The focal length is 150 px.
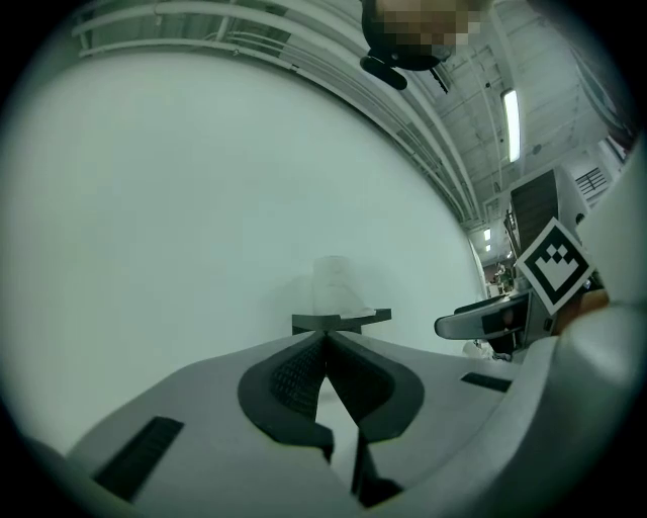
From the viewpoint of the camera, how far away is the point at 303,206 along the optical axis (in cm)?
37.7

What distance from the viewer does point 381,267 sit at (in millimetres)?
481

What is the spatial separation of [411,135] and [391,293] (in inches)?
71.04

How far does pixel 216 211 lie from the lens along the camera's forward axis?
255 mm

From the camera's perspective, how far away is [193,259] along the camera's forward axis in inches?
8.43

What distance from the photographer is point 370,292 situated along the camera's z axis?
1.360ft

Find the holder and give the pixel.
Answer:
[342, 320]

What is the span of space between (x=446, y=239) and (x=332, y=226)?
1.392 m

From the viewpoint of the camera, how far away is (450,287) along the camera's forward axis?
0.892 meters

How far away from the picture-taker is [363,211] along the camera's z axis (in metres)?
0.519

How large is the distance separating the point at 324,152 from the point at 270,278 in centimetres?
51.4

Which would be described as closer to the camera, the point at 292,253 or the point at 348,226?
the point at 292,253

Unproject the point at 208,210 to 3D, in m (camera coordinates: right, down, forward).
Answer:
(-0.218, -0.089, 0.247)

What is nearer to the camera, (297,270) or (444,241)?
(297,270)

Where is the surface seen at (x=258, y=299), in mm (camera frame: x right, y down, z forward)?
(-116, 77, 258)

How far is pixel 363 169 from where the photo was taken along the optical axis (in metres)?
0.647

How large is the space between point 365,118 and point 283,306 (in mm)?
1697

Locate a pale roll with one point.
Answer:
(333, 285)
